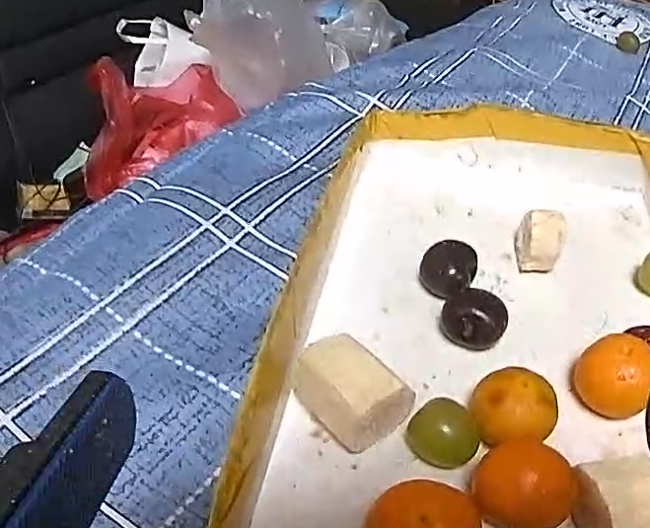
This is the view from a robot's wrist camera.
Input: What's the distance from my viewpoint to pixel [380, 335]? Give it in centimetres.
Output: 26.2 cm
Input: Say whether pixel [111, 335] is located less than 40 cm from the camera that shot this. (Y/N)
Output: Y
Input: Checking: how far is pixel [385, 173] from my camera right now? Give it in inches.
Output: 13.8 in
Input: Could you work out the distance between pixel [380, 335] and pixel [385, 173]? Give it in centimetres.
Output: 12.3 cm
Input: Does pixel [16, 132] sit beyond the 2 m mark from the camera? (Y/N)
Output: N
